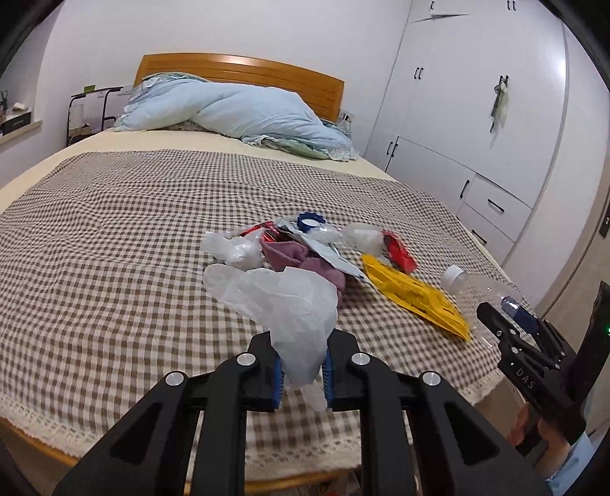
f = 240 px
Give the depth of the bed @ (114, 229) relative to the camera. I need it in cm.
28cm
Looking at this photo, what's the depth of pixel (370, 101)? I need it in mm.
1807mm
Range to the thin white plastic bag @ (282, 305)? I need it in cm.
9cm
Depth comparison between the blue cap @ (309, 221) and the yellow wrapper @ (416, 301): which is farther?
the blue cap
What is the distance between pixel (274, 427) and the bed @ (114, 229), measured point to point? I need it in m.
0.35m
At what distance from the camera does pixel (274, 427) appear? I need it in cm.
15cm
